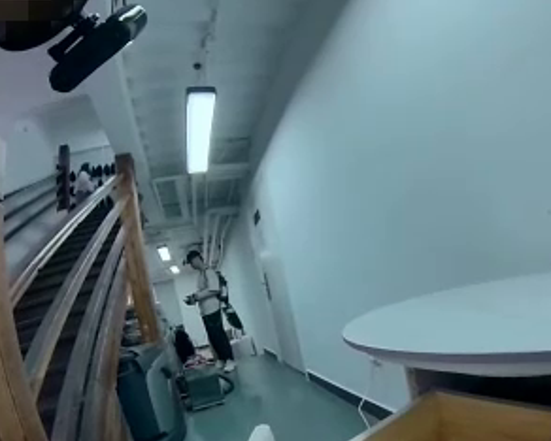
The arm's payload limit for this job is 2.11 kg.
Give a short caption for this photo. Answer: Person standing in a corridor
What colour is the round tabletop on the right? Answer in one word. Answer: White
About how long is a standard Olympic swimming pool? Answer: An Olympic swimming pool is 50 metres long.
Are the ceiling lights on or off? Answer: The ceiling lights are on.
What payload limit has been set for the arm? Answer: The arm's payload limit is 2.11 kg.
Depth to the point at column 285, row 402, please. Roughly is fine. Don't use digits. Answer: one hundred ninety centimetres
